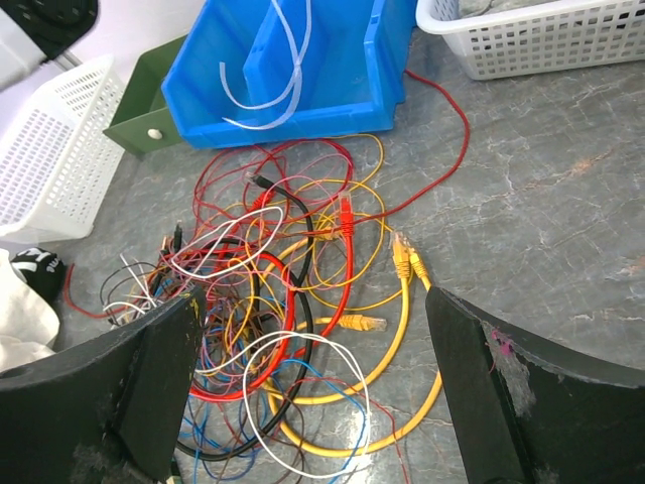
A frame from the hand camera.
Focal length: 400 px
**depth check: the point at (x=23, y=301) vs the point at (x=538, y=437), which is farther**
the point at (x=23, y=301)

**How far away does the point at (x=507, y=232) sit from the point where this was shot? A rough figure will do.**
about 358 millimetres

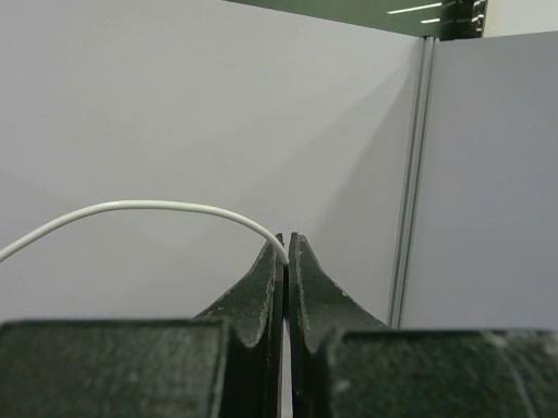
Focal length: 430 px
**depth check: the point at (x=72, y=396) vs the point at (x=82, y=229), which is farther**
the point at (x=82, y=229)

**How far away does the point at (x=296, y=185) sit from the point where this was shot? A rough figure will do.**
about 851 millimetres

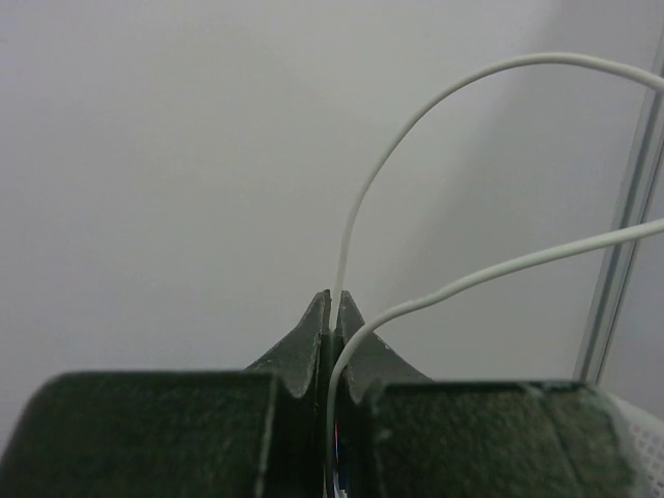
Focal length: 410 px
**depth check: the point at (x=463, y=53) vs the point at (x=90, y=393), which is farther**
the point at (x=463, y=53)

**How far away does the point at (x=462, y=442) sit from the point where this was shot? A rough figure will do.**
about 30 millimetres

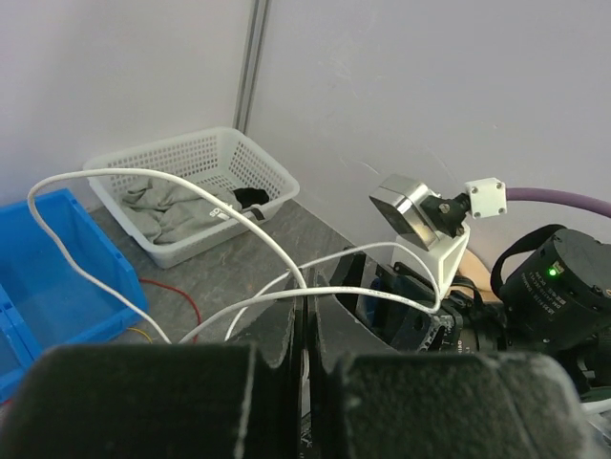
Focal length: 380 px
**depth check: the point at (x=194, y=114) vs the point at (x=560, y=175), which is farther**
the point at (x=194, y=114)

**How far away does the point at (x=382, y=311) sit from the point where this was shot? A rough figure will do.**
about 262 millimetres

